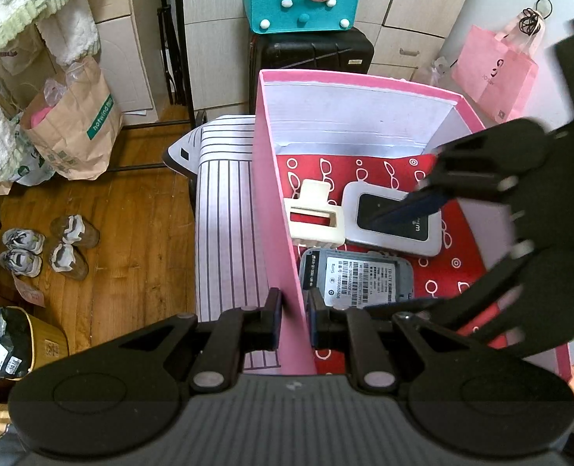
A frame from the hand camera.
From this vantage point, how far off is pixel (x=344, y=115)? Give it in m. Return JSON.
=> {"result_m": 0.251}
If you measured straight from pixel (x=344, y=115) to pixel (x=318, y=16) with a ruler, what would you get? Give it in m. Return JSON.
=> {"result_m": 0.610}
Depth of pixel (x=380, y=352) from the viewer? Give it in m. Return JSON.
=> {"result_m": 0.069}
Depth reading at pixel (x=461, y=187)? Give it in m. Return JSON.
=> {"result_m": 0.152}
I'm checking: pixel (x=318, y=16) further than 0.5 metres from the camera? Return JSON.
=> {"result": true}
From this vantage point, how far off is pixel (x=155, y=239)? Give it in m. Return JSON.
=> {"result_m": 0.939}
Find the distance between pixel (x=50, y=289) and the camera. Give it in m. Return JSON.
=> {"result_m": 0.790}
Under 0.6 metres from the camera, pixel (x=191, y=255)? Return JSON.
=> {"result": false}
